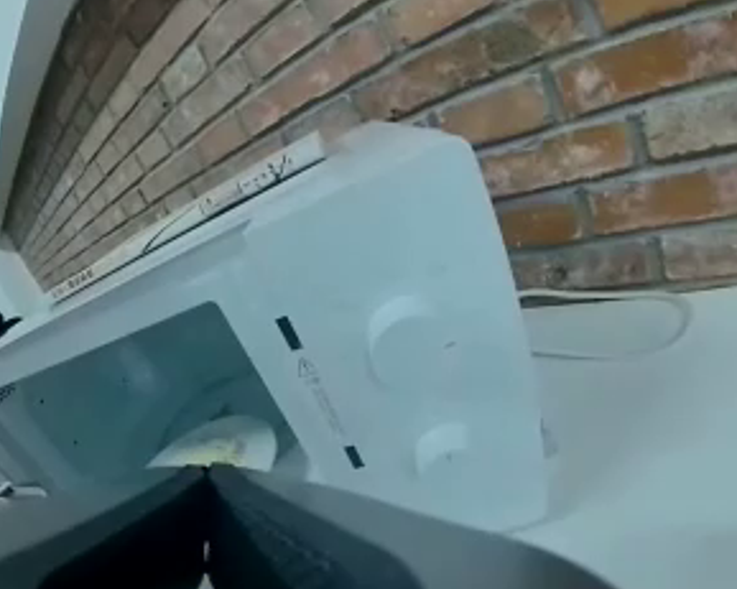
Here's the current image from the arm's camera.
farther object (the surface at (210, 210) | the surface at (539, 184)): surface at (539, 184)
point-to-point distance the surface at (340, 360)–the surface at (184, 266) (cm): 9.6
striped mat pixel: Not in frame
